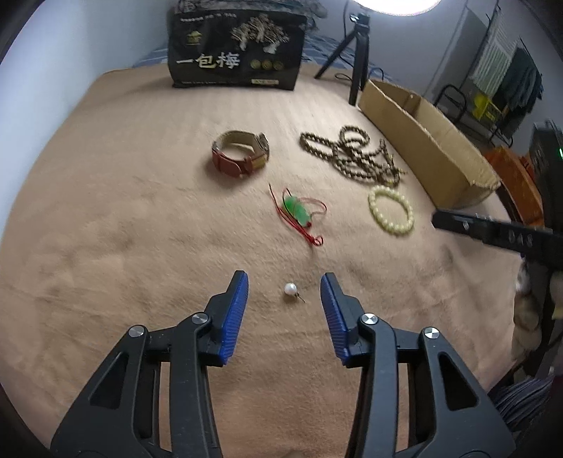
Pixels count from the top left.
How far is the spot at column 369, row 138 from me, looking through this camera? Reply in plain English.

Maybe 28.2 cm.

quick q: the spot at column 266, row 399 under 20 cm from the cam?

Yes

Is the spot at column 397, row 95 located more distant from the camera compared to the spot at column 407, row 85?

No

